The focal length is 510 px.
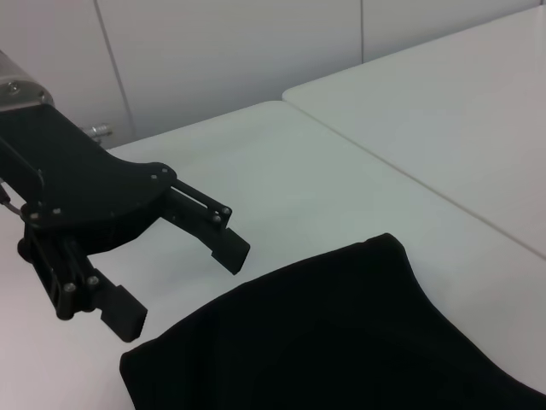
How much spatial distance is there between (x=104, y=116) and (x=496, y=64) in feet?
1.921

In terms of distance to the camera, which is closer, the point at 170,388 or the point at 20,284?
the point at 170,388

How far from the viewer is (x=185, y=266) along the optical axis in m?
0.480

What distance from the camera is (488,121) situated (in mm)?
640

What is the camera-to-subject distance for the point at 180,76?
0.770 meters

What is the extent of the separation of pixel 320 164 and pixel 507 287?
26.1cm

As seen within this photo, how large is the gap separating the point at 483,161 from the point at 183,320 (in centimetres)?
36.2

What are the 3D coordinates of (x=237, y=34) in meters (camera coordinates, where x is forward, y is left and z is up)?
(0.775, 0.060, 0.257)

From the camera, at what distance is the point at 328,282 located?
1.424ft

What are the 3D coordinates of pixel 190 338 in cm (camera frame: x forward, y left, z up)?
(39.8, 6.7, -10.1)

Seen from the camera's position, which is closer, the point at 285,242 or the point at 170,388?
the point at 170,388

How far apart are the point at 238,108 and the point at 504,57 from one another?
0.420 m

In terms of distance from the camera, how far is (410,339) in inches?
14.90

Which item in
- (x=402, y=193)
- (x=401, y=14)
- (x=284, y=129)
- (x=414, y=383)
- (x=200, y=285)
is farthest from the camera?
(x=401, y=14)

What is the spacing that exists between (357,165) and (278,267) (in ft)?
0.622

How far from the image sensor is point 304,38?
0.824 meters

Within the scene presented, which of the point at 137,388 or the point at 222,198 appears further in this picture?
the point at 222,198

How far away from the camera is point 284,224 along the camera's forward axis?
1.692 feet

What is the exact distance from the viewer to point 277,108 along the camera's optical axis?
756 mm

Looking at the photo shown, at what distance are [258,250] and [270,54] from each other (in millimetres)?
431

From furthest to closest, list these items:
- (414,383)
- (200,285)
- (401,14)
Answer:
(401,14) > (200,285) > (414,383)

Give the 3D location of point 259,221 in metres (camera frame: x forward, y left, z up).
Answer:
(0.525, 0.018, -0.015)

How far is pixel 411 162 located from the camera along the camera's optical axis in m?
0.584
